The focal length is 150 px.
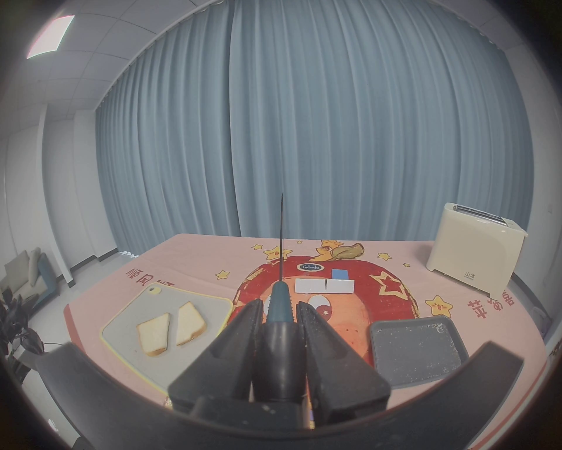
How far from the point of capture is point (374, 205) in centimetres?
88.1

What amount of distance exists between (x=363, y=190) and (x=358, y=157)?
0.201 meters

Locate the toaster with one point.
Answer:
(474,248)

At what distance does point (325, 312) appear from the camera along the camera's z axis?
239 mm

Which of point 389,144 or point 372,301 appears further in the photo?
point 389,144

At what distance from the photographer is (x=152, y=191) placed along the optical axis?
4.191ft

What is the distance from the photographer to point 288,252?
0.451 metres

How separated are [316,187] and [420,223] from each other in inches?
30.97

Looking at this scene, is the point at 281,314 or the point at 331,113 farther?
the point at 331,113

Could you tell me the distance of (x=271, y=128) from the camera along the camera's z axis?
0.862 m

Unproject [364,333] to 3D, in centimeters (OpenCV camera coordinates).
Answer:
(13.0, 16.7, 18.7)

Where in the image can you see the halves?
(154, 332)

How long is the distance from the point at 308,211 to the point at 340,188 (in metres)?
0.250

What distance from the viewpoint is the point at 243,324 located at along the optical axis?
65mm

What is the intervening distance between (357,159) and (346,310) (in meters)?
0.847

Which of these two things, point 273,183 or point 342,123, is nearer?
point 342,123

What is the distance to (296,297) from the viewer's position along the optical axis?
277mm

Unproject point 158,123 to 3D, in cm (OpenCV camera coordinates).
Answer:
(-114.2, -94.7, 100.3)

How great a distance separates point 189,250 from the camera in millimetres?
492

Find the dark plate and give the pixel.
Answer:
[416, 350]
